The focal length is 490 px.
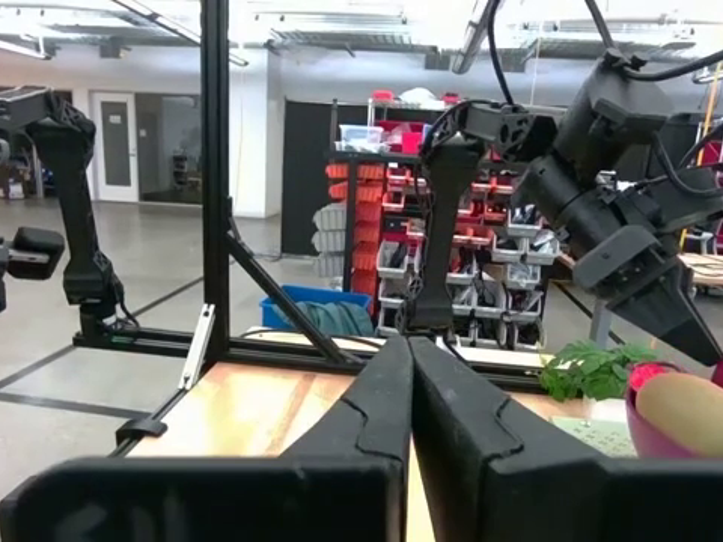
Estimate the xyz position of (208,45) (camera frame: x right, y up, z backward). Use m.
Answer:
(-0.241, 0.354, -0.768)

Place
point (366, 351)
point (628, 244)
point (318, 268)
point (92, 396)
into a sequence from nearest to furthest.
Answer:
point (628, 244)
point (366, 351)
point (92, 396)
point (318, 268)

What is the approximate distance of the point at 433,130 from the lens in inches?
27.24

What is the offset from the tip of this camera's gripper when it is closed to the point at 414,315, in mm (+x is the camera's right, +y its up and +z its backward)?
(77, -53, -688)

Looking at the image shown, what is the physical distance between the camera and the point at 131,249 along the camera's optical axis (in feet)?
14.254

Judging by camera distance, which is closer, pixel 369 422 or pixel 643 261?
pixel 369 422

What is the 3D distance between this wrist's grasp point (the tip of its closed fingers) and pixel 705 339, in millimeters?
334

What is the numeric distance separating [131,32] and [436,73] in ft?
10.321

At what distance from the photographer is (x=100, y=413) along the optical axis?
2.193 m

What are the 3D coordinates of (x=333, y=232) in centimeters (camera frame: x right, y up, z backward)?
(-18.2, 24.9, -320.1)

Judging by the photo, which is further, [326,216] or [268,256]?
[268,256]

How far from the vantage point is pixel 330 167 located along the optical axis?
3.097m

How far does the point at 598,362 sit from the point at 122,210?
533.5 cm

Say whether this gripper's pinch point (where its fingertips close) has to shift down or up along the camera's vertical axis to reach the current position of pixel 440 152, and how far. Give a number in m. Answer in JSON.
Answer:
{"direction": "up", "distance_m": 0.186}

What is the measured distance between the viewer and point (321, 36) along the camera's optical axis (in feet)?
16.563

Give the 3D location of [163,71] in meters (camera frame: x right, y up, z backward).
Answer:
(-2.044, 2.058, -5.032)

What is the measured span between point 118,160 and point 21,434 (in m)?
3.807

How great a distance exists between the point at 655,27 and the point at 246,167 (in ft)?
13.946

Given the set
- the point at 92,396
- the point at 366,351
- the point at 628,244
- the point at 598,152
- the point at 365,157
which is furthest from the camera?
the point at 365,157

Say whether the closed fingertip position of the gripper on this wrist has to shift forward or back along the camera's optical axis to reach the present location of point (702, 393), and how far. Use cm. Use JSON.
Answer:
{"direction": "forward", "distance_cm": 18.5}

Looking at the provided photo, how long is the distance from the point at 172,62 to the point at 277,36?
111.5 centimetres

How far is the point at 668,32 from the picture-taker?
183.16 inches

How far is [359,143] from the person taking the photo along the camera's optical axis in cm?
310.5

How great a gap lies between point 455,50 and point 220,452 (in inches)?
202.55

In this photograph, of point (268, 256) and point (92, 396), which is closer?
point (92, 396)

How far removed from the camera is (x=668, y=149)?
0.373 meters

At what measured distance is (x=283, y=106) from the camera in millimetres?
5224
